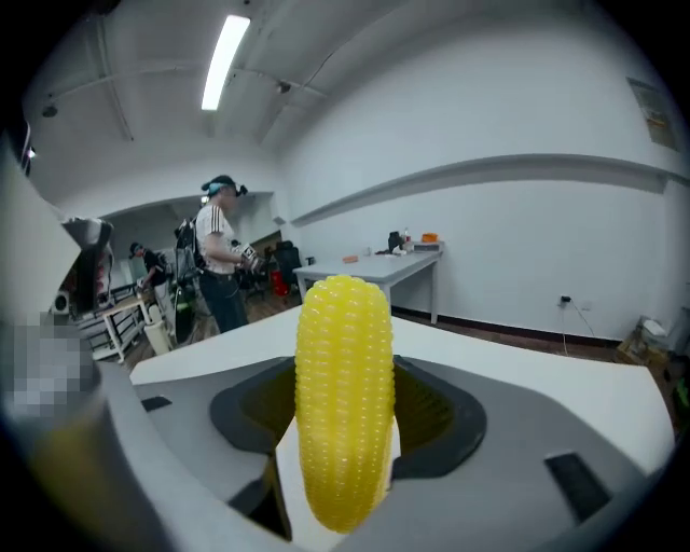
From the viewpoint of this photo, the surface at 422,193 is 137.9 cm away.
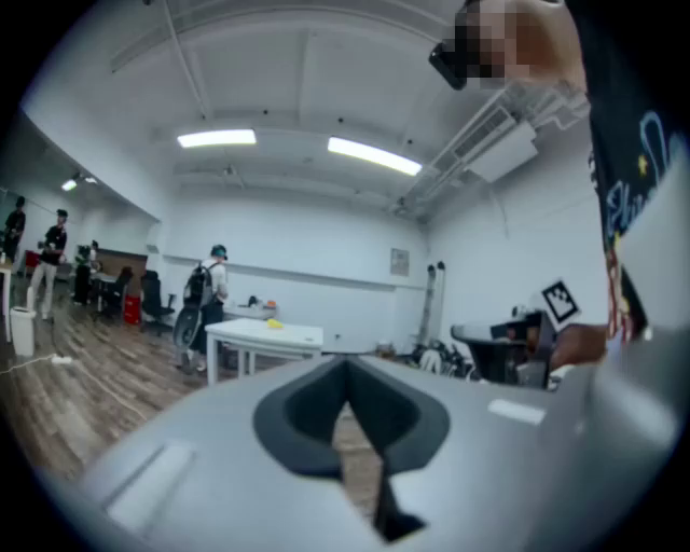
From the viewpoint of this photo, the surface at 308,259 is 288.3 cm away.
